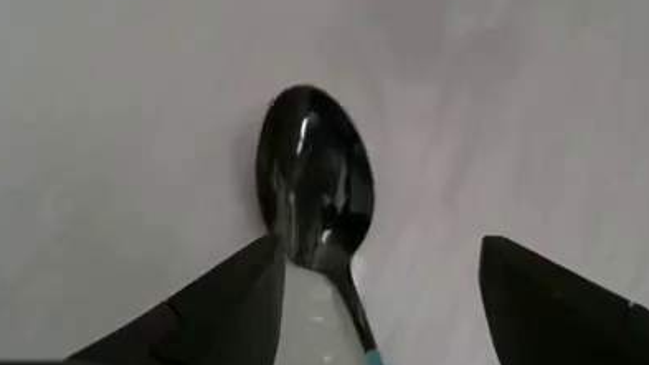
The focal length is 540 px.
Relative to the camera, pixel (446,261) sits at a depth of 20.9 centimetres.
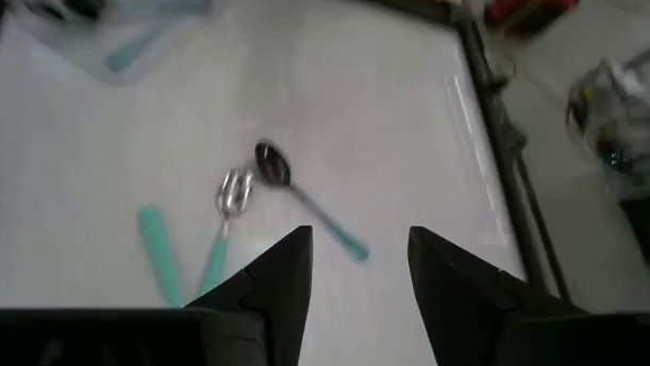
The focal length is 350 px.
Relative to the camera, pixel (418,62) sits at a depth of 65.7 centimetres.
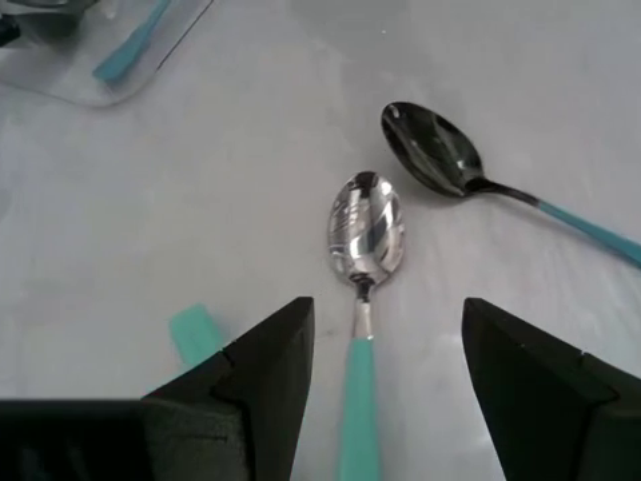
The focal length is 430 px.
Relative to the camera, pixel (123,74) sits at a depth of 30.7 centimetres.
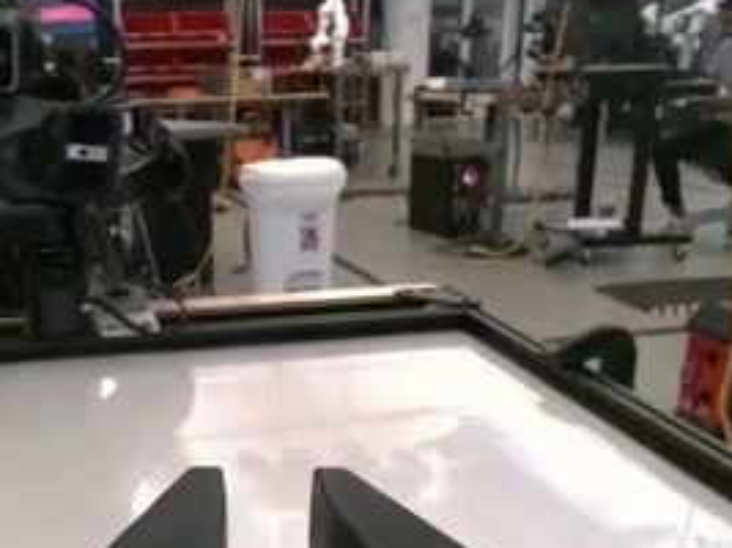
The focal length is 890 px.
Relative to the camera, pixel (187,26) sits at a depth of 469.8 centimetres.
